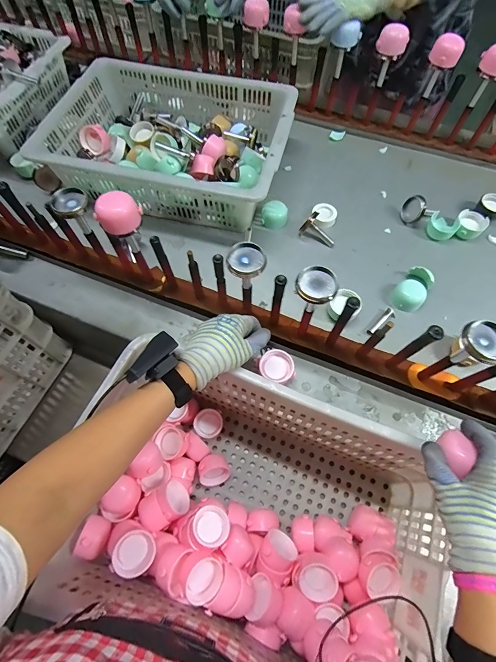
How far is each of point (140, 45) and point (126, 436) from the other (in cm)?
107.3

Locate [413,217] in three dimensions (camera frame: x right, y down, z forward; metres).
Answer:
(0.362, -0.247, 0.707)

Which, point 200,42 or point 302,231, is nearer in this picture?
point 302,231

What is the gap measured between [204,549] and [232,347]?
0.31 meters

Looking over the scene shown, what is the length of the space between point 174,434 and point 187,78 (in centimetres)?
83.7

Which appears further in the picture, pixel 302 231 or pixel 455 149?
pixel 455 149

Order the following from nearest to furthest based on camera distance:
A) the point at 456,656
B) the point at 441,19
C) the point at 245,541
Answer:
the point at 456,656, the point at 245,541, the point at 441,19

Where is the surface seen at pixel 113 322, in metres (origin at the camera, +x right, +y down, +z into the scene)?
(-0.259, -0.017, 0.624)

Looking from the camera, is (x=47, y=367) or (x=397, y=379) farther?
(x=47, y=367)

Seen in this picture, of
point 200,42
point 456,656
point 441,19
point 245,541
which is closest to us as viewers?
point 456,656

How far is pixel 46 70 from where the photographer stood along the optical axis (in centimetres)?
77.9

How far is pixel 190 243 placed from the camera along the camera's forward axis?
69.8cm

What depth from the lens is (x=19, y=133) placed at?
78.3 cm

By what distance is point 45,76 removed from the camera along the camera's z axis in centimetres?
78.7

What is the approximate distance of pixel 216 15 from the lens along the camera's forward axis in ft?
2.47

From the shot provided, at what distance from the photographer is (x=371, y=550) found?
54.1cm

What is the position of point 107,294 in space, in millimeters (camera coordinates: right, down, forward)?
(-279, -72, 645)

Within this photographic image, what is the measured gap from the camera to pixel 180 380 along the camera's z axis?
1.320 ft

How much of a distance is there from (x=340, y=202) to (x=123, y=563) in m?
0.80

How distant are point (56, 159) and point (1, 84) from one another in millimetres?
274

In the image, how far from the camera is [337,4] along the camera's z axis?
0.66 metres

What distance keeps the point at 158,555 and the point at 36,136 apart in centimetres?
78.5

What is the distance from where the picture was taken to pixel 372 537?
22.13 inches
